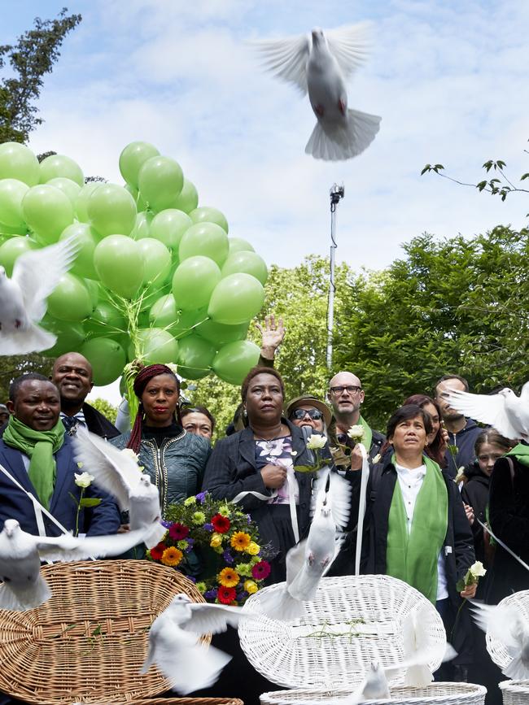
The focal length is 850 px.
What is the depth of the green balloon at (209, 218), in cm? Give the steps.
Edge pixels: (189, 213), (228, 225)
Real span ~ 34.0 cm
Apparent span = sqrt((228 - 189)**2 + (225 - 213)**2) = 41 px
Distance = focal length * real span / apparent span = 850 * 34.0 / 41 = 704.9 cm
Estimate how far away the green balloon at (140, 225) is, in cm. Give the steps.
Edge pixels: (145, 211), (138, 240)
Real span ~ 23.3 cm
Apparent span = sqrt((145 - 138)**2 + (240 - 211)**2) = 30 px
Distance = focal length * real span / apparent span = 850 * 23.3 / 30 = 660.2 cm
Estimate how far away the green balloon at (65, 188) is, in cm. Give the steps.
Edge pixels: (49, 180), (76, 202)
Real span ~ 27.0 cm
Apparent span = sqrt((76 - 49)**2 + (202 - 180)**2) = 35 px
Distance = focal length * real span / apparent span = 850 * 27.0 / 35 = 655.7 cm
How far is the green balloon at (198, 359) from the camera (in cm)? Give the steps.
Edge pixels: (193, 333), (193, 379)
Real span ~ 35.4 cm
Apparent span = 379 - 333 = 46 px
Distance = focal length * real span / apparent span = 850 * 35.4 / 46 = 654.1 cm
